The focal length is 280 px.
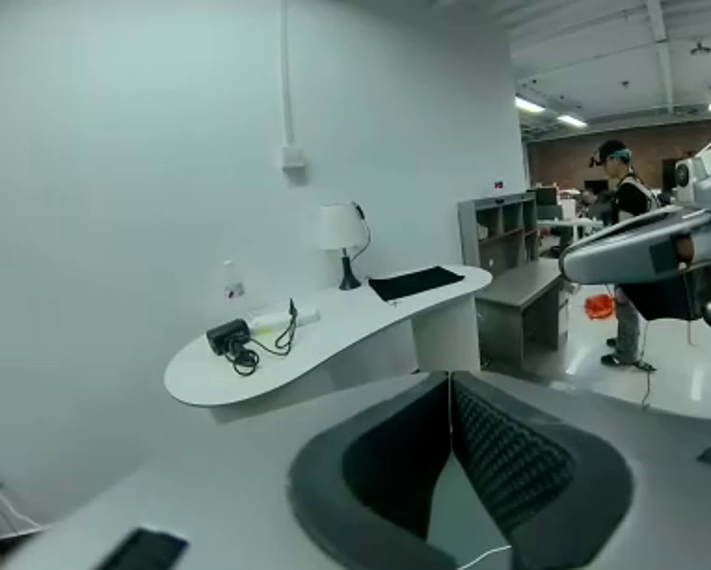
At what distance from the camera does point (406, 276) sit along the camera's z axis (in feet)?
4.004

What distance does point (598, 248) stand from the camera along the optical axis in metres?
0.134

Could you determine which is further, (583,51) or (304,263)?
(583,51)

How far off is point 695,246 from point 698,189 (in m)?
0.047

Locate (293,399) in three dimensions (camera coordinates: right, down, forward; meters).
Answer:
(-0.174, 0.305, 0.772)

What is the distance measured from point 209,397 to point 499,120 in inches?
90.91

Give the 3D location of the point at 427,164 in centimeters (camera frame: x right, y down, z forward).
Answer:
(38.0, -67.9, 145.6)

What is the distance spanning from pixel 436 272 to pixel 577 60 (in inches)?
124.37

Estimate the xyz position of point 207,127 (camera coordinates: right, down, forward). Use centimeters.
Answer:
(-58.2, -54.8, 95.4)

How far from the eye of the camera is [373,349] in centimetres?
145.4

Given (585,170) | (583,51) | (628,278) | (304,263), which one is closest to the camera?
(628,278)

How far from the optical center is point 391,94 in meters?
1.263

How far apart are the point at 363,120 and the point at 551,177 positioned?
4.269 metres

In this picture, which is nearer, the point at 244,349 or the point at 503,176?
the point at 244,349

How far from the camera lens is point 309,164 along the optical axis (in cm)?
116.7

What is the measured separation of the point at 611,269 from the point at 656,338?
8.725ft

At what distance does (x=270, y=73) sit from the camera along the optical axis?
0.997 meters

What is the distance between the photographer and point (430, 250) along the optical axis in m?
1.572

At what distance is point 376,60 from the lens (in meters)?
1.178

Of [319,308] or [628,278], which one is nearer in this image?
[628,278]

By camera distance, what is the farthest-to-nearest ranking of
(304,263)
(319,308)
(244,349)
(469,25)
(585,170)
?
(585,170)
(469,25)
(304,263)
(319,308)
(244,349)

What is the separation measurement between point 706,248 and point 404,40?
1.759 metres

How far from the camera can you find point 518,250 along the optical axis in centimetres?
190.4
